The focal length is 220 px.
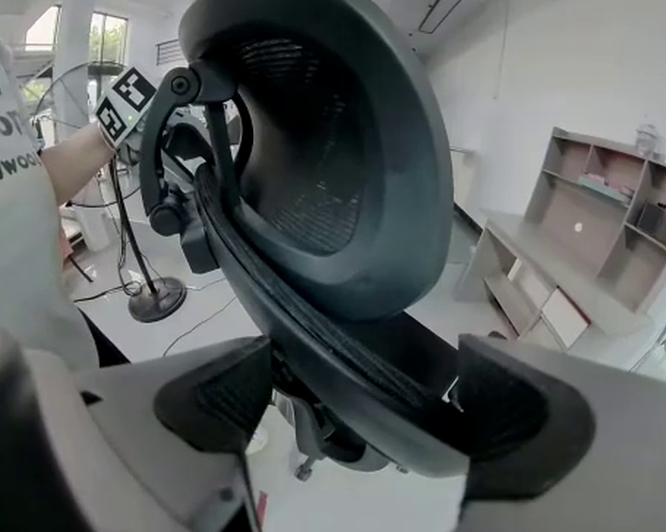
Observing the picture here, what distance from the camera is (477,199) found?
1912 millimetres

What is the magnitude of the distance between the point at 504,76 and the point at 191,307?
330.4 centimetres

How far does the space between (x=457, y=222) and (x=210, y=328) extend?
2438 mm

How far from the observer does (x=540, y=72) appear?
802 millimetres

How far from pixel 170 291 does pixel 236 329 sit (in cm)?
62.5

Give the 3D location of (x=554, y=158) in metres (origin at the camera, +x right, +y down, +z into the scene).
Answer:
(1.362, -0.618, 0.861)

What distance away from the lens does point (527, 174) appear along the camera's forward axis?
1198 millimetres

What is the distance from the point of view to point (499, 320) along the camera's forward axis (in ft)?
4.637

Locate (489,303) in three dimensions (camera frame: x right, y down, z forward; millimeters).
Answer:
(1259, 345, 1550)

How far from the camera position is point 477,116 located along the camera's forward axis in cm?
174.6

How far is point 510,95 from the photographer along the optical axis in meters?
1.207

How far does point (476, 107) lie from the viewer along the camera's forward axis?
5.717 feet

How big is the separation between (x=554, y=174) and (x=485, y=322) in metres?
1.135

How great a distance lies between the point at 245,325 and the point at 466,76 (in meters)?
3.542

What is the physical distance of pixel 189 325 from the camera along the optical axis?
136.9cm

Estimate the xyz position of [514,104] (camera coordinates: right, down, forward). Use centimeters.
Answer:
(153.8, -133.7, 118.6)

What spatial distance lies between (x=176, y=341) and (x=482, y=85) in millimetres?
3572

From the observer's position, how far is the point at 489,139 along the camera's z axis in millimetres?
1611
